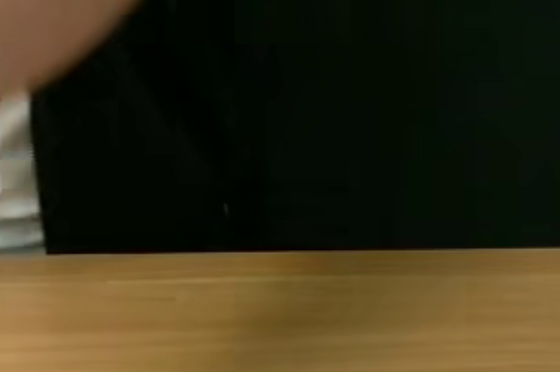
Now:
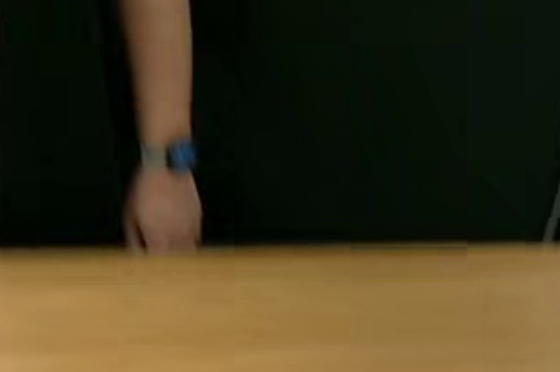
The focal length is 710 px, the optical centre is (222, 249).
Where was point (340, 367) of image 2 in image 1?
[433, 348]
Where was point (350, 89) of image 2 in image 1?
[417, 111]
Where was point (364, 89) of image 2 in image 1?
[432, 110]
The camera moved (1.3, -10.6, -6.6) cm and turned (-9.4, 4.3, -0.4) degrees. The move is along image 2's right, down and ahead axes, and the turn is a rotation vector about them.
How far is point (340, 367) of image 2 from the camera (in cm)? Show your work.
Match in image 1: (433, 348)
Lens distortion: small
With the camera's turn undone = (433, 348) rotated by (9.4, -4.3, 0.4) degrees = (374, 231)
Disparity in y = 231 − 367 = -136 px
Pixels from centre = 231 − 249 = -18 px
Depth = (focal length × move down − pixels from centre × move ahead) ÷ disparity = (710 × (-10.6) − (-18) × (-6.6)) ÷ (-136) = (-7526 − 118.8) ÷ (-136) = -7644.8 ÷ (-136) = 56.2 cm
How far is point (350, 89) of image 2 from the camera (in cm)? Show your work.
Match in image 1: (417, 111)
Lens distortion: small
With the camera's turn undone = (417, 111) rotated by (9.4, -4.3, 0.4) degrees = (370, -10)
Disparity in y = -10 − 89 = -99 px
Pixels from centre = -10 − 249 = -259 px
Depth = (focal length × move down − pixels from centre × move ahead) ÷ disparity = (710 × (-10.6) − (-259) × (-6.6)) ÷ (-99) = (-7526 − 1709.4) ÷ (-99) = -9235.4 ÷ (-99) = 93.3 cm
